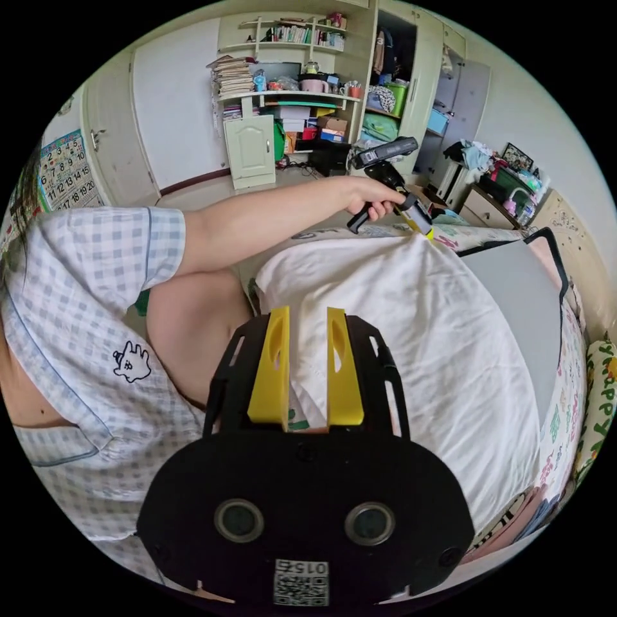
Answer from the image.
1. How far does the point at (x=441, y=189) sit from the point at (x=230, y=319)? [mm]
Approximately 2695 mm
2. How far does the point at (x=387, y=335) sit from the point at (x=212, y=295)? [mm]
Approximately 312 mm
3. How far does the point at (x=411, y=406) sit from the point at (x=186, y=189)? [mm]
Approximately 3023 mm
4. closer one? the point at (x=230, y=319) / the point at (x=411, y=406)
The point at (x=411, y=406)
5. farther from camera: the point at (x=387, y=335) or the point at (x=212, y=295)?
The point at (x=212, y=295)
